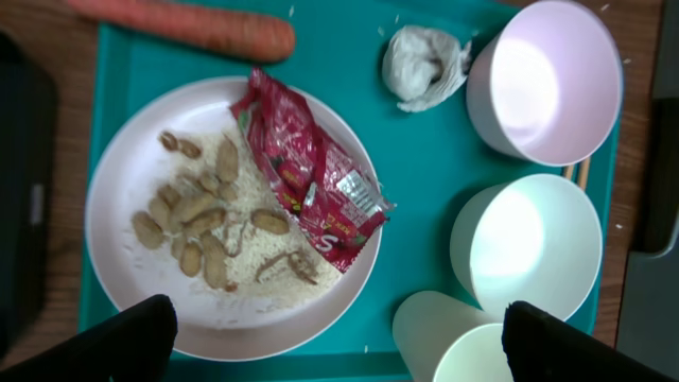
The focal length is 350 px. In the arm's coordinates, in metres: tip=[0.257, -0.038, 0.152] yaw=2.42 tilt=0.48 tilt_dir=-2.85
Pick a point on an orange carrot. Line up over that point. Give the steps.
Orange carrot: at (244, 35)
Spot straight below the gripper: (283, 230)
Error right in the image ≈ -0.024 m
Error up in the image ≈ 0.123 m
Image right, in the arm's axes = (cos(yaw), sin(yaw)) = (cos(2.42), sin(2.42)) = (-0.751, 0.661)
Image up, in the arm's axes = (-sin(yaw), cos(yaw)) = (-0.661, -0.751)
Move = error right × image right + error up × image up = -0.024 × (-0.751, 0.661) + 0.123 × (-0.661, -0.751) = (-0.063, -0.108) m
Target = tip + move = (0.257, -0.038) + (-0.063, -0.108) = (0.194, -0.146) m
Distance to move = √((-0.063)² + (-0.108)²) = 0.125 m
Lined up before moving (within 0.02 m)? 0.125 ≥ 0.02, so no
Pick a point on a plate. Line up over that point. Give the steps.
Plate: at (218, 337)
Spot straight below the gripper: (283, 230)
Error right in the image ≈ -0.044 m
Error up in the image ≈ -0.074 m
Image right, in the arm's axes = (cos(yaw), sin(yaw)) = (cos(2.42), sin(2.42)) = (-0.751, 0.661)
Image up, in the arm's axes = (-sin(yaw), cos(yaw)) = (-0.661, -0.751)
Move = error right × image right + error up × image up = -0.044 × (-0.751, 0.661) + (-0.074) × (-0.661, -0.751) = (0.082, 0.026) m
Target = tip + move = (0.257, -0.038) + (0.082, 0.026) = (0.339, -0.012) m
Distance to move = √(0.082² + 0.026²) = 0.086 m
Lined up before moving (within 0.02 m)? 0.086 ≥ 0.02, so no
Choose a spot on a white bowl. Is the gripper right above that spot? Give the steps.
White bowl: at (545, 74)
Spot straight below the gripper: (283, 230)
Error right in the image ≈ 0.226 m
Error up in the image ≈ 0.125 m
Image right, in the arm's axes = (cos(yaw), sin(yaw)) = (cos(2.42), sin(2.42)) = (-0.751, 0.661)
Image up, in the arm's axes = (-sin(yaw), cos(yaw)) = (-0.661, -0.751)
Move = error right × image right + error up × image up = 0.226 × (-0.751, 0.661) + 0.125 × (-0.661, -0.751) = (-0.252, 0.056) m
Target = tip + move = (0.257, -0.038) + (-0.252, 0.056) = (0.005, 0.018) m
Distance to move = √((-0.252)² + 0.056²) = 0.258 m
Lined up (within 0.02 m)? 0.258 ≥ 0.02, so no
